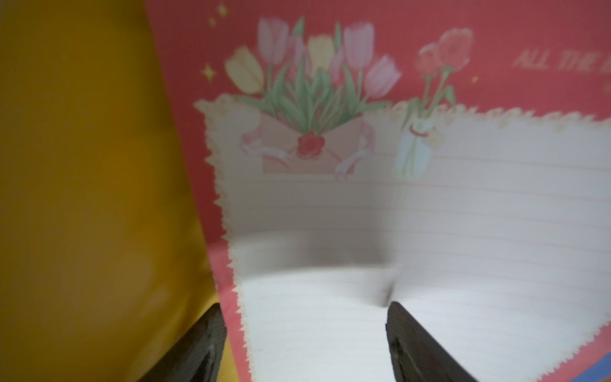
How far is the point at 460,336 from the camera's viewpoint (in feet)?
0.35

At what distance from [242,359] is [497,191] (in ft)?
0.46

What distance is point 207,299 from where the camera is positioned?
0.10 metres

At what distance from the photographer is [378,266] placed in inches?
3.36

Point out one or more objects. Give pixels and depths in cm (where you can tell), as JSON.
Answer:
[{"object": "blue sheet", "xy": [599, 365]}, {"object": "yellow storage box", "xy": [82, 198]}, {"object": "red-bordered stationery paper", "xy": [479, 215], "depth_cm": 7.2}]

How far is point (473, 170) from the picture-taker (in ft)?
0.21

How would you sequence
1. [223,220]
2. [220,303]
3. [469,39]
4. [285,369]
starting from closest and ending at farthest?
[469,39], [223,220], [220,303], [285,369]

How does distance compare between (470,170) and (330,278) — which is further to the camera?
(330,278)

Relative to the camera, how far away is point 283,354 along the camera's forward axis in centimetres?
11.7

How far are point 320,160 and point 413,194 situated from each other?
0.106ft

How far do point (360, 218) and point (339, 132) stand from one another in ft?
0.10

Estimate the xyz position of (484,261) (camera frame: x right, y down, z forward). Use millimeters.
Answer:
(69, 26, 82)

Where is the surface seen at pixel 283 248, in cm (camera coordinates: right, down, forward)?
(-0.8, 2.1, 8.2)

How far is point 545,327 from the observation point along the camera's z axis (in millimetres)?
97

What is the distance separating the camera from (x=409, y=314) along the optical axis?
8.2 centimetres

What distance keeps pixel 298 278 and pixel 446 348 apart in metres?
0.09

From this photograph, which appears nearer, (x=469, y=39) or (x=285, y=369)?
(x=469, y=39)

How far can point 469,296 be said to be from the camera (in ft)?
0.30
